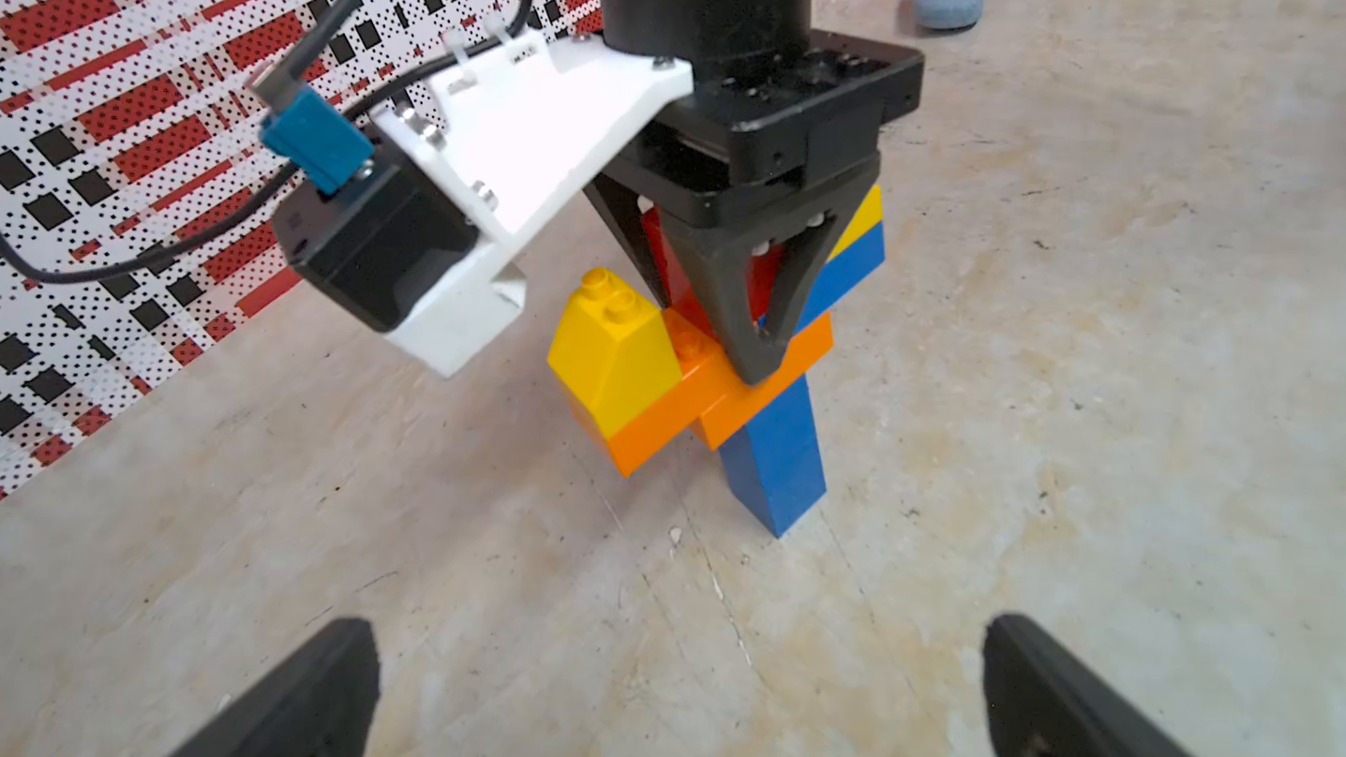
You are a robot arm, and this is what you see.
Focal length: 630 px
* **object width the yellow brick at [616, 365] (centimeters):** 3.7
